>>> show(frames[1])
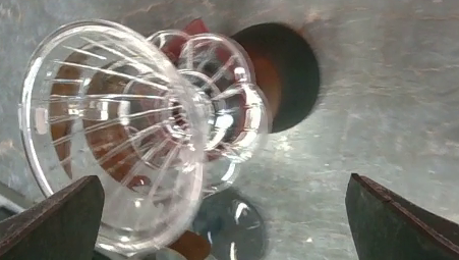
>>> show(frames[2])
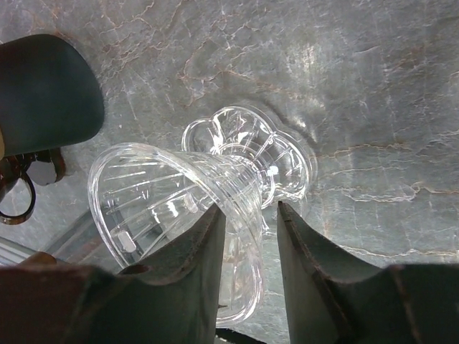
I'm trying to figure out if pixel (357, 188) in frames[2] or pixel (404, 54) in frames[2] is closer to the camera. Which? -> Pixel (404, 54) in frames[2]
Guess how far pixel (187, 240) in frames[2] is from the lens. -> About 98 mm
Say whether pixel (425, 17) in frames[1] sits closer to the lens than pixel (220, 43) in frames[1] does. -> No
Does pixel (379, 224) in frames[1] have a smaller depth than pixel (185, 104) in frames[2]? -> Yes
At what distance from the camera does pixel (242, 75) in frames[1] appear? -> About 244 mm
